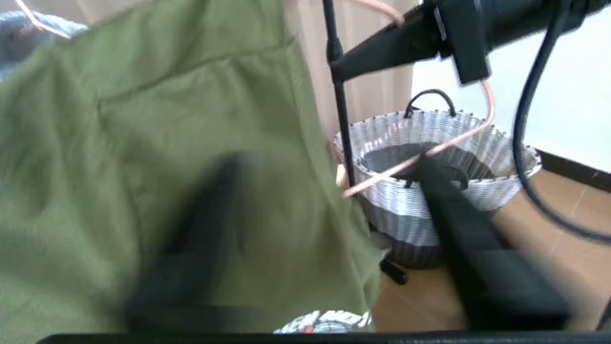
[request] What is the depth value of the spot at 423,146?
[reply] 105.6 cm.
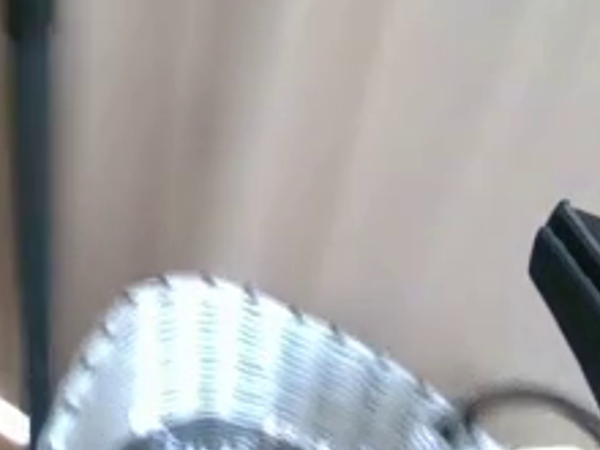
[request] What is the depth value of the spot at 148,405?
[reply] 71.0 cm.
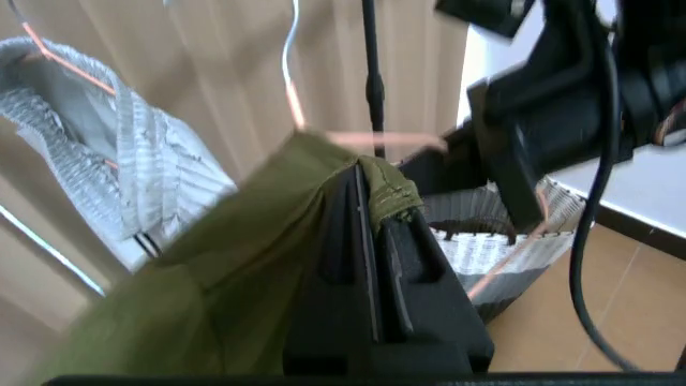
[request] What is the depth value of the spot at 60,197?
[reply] 61.9 cm.
